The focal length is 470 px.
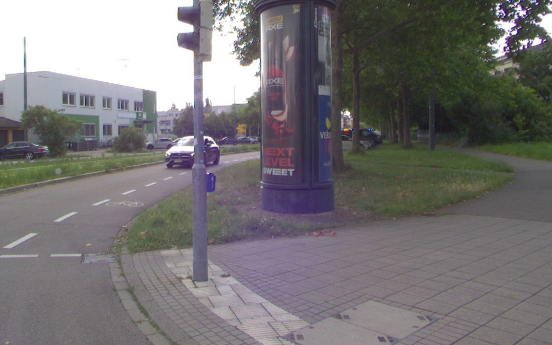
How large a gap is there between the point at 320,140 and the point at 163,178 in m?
8.74

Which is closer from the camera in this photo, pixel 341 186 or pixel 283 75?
pixel 283 75

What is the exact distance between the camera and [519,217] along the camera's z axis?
33.0 ft

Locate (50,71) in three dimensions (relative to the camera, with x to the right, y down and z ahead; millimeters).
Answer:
(-26890, -11561, 52416)

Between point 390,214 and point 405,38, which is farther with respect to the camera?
point 405,38

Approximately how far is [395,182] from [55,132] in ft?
113

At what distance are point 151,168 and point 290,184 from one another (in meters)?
13.4

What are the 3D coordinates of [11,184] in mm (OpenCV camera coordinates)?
(-7461, 360, 12425)

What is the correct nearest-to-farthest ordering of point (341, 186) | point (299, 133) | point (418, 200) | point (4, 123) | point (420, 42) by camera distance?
point (299, 133) < point (418, 200) < point (341, 186) < point (420, 42) < point (4, 123)

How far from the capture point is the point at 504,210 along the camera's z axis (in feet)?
36.1

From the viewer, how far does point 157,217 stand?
7.69 metres

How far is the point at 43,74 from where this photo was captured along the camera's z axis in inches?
2054

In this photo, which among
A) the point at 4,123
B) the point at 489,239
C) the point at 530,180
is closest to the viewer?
the point at 489,239

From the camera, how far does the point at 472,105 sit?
4304 centimetres

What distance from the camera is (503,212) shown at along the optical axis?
10.7 meters

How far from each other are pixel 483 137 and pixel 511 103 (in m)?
6.14

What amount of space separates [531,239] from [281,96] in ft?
15.5

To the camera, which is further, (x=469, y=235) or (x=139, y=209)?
(x=139, y=209)

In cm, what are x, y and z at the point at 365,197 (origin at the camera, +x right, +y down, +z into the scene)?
(214, 57, 1206)

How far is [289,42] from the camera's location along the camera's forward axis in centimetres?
929

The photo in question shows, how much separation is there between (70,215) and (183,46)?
5.62m

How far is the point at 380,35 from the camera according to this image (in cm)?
1708

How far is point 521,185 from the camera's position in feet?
51.4
